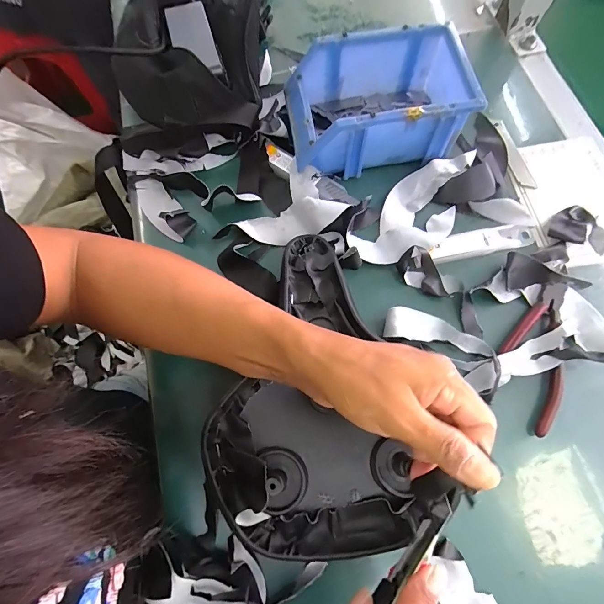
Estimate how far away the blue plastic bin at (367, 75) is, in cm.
36.3
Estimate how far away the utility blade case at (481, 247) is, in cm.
34.6
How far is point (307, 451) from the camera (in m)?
0.239
